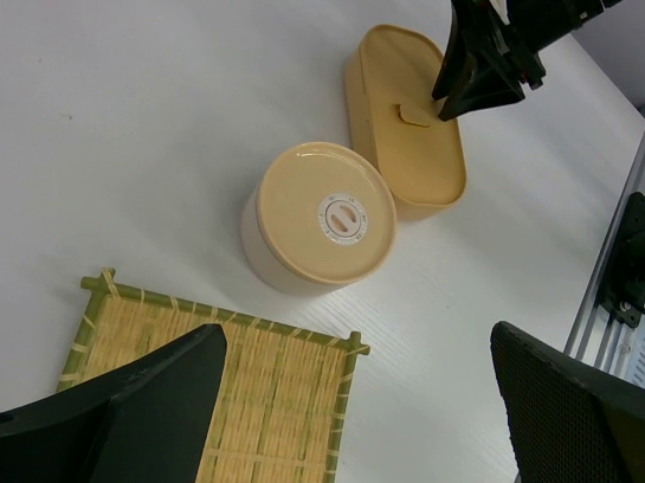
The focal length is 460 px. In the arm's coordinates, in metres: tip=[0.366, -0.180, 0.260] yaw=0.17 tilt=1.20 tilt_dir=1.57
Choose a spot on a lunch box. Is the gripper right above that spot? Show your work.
Lunch box: pixel (321, 216)
Spot straight below the gripper: (230, 381)
Offset right in the image ≈ 0.049 m
Offset up in the image ≈ 0.121 m
Image right, in the arm's axes = (cos(yaw), sin(yaw)) = (cos(0.17), sin(0.17)) = (0.986, 0.169)
Image up, in the arm's axes = (-sin(yaw), cos(yaw)) = (-0.169, 0.986)
Move = offset right · image right + offset up · image up = 0.049 · (0.986, 0.169) + 0.121 · (-0.169, 0.986) = (0.028, 0.128) m
New position = tip + move = (0.366, -0.180) + (0.028, 0.128) = (0.394, -0.052) m
Distance to move = √(0.028² + 0.128²) = 0.131 m
Lined up (within 0.02 m)? 0.131 ≥ 0.02, so no
